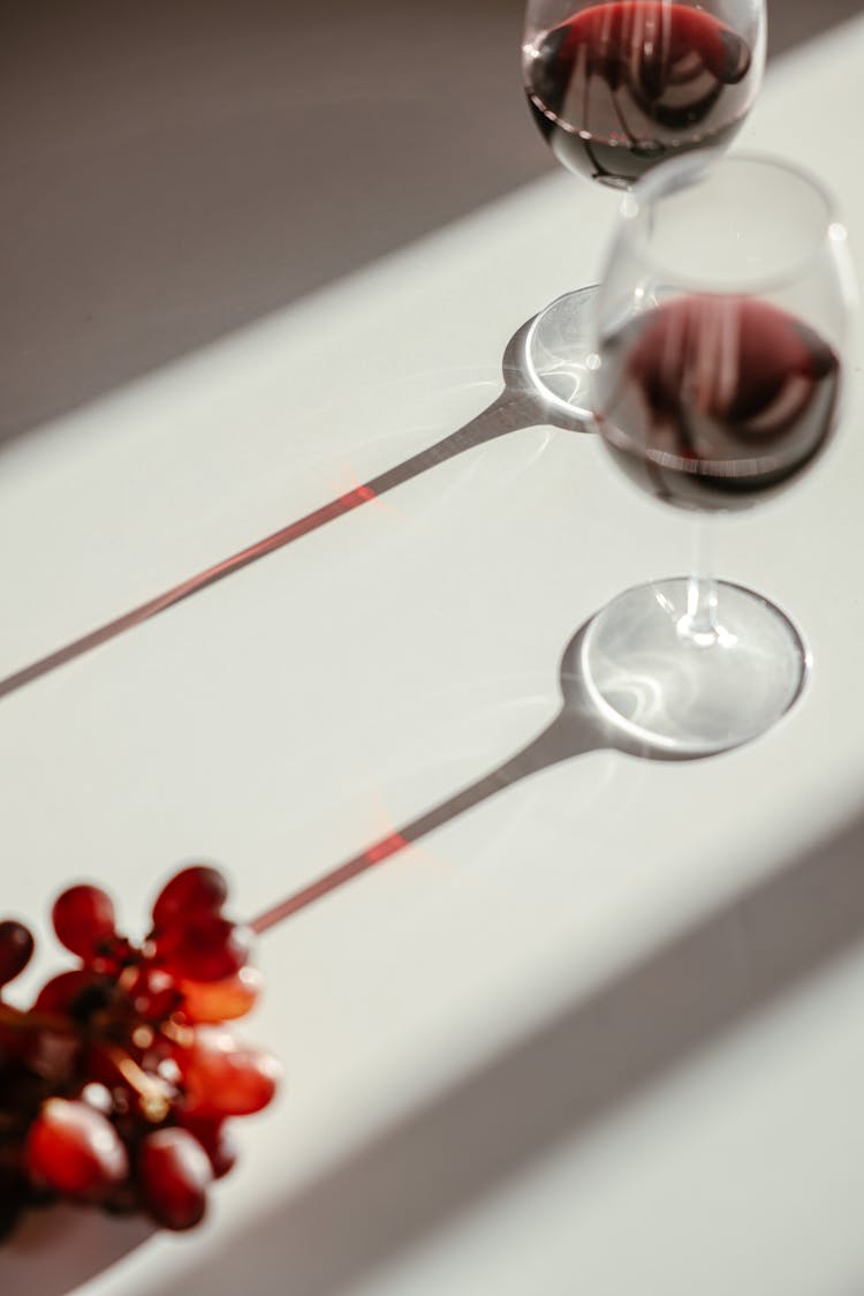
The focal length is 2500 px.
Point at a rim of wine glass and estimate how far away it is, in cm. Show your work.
Pixel: (707, 170)
Opposite edges: (622, 204), (844, 230)
Size in the image = sqrt((844 - 622)^2 + (230 - 204)^2) = 224 px
Actual size ≈ 6.3 cm
Distance from the camera = focal length * actual size / size in the image = 2500 * 6.3 / 224 = 70.3 cm
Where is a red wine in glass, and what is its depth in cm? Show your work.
Pixel: (717, 400)
Opposite edges: (597, 411), (835, 387)
Size in the image = sqrt((835 - 597)^2 + (411 - 387)^2) = 239 px
Actual size ≈ 6.7 cm
Distance from the camera = focal length * actual size / size in the image = 2500 * 6.7 / 239 = 70.1 cm
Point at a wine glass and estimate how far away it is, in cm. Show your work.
Pixel: (713, 424)
Opposite edges: (682, 751), (733, 159)
Size in the image = sqrt((733 - 682)^2 + (751 - 159)^2) = 594 px
Actual size ≈ 16.9 cm
Distance from the camera = focal length * actual size / size in the image = 2500 * 16.9 / 594 = 71.1 cm
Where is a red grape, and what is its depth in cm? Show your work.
Pixel: (225, 1076)
Opposite edges: (174, 1055), (273, 1094)
Size in the image = sqrt((273 - 174)^2 + (1094 - 1055)^2) = 106 px
Actual size ≈ 2.8 cm
Distance from the camera = focal length * actual size / size in the image = 2500 * 2.8 / 106 = 66.0 cm
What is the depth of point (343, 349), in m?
0.903
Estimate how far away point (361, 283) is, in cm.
93.3
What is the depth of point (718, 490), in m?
0.716
